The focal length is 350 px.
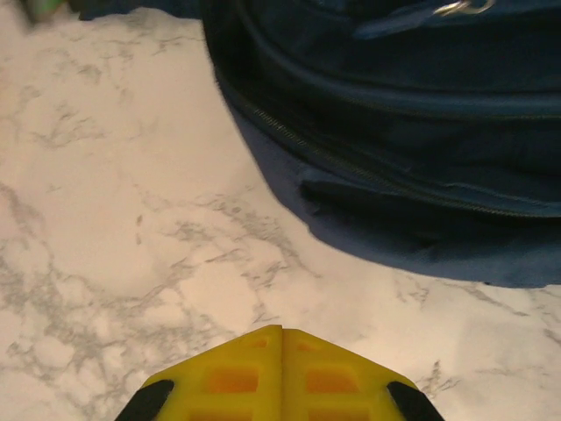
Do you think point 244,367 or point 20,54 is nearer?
point 244,367

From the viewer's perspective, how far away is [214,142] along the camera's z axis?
24.6cm

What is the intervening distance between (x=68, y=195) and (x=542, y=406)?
0.342 m

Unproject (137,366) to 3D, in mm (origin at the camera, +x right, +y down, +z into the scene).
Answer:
(-102, 109, 243)

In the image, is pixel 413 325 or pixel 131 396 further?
pixel 131 396

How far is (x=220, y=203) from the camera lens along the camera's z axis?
239mm

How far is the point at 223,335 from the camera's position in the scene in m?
0.228

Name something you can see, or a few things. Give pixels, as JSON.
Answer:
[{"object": "backpack", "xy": [394, 105]}]

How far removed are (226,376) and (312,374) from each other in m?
0.018

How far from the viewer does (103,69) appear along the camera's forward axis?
0.925 ft

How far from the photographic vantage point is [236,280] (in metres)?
0.230

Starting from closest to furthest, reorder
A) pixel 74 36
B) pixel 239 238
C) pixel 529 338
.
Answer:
pixel 529 338, pixel 239 238, pixel 74 36

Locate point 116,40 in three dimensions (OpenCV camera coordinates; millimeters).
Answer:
(-135, -142, 281)

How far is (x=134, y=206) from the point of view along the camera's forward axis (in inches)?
10.18

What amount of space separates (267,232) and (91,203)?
0.149m

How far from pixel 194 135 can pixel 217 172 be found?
0.114 feet

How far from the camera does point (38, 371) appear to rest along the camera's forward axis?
0.267 meters

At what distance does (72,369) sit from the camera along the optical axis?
25.8 centimetres
